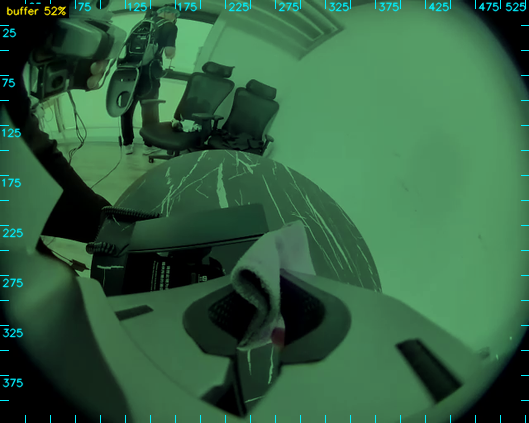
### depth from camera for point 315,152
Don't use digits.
seventy-nine centimetres

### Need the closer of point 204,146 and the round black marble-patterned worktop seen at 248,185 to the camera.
the round black marble-patterned worktop seen at 248,185

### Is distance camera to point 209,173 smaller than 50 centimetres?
yes

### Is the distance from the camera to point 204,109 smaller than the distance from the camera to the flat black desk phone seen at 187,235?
no

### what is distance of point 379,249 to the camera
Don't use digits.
forty-two centimetres

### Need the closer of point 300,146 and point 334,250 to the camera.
point 334,250

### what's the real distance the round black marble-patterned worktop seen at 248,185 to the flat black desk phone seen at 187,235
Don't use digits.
twenty-five centimetres

